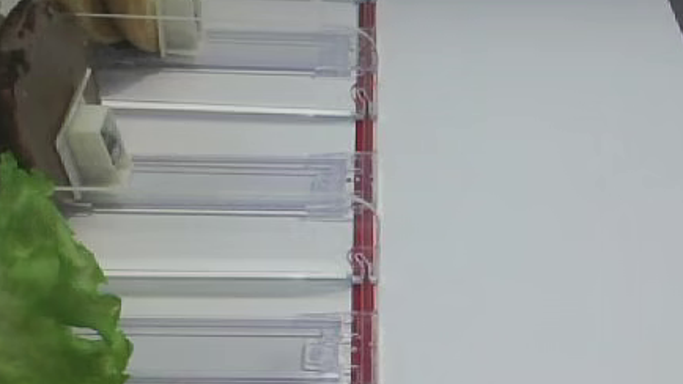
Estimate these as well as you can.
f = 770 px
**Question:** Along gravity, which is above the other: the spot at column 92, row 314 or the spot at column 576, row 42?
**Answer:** The spot at column 92, row 314.

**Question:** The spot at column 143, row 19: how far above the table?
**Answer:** 4.3 cm.

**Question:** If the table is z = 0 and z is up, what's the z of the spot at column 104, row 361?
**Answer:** 5.3 cm.

